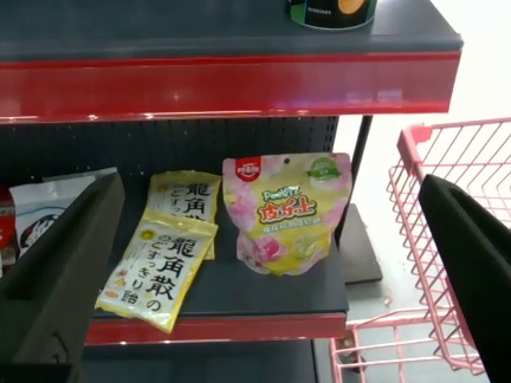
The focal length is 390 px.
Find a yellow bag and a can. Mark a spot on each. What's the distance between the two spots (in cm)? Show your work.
Yellow bag: pixel (150, 280), depth ≈ 58.2 cm
Can: pixel (331, 8), depth ≈ 25.5 cm
Difference in the image plane ≈ 31.3 cm
Depth difference = 58.2 − 25.5 = 32.7 cm
Total distance = √(difference in the image plane² + depth difference²) = √(31.3² + 32.7²) = 45.3 cm
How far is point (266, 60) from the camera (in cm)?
25.3
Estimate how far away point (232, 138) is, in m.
0.689
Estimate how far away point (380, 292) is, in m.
1.130
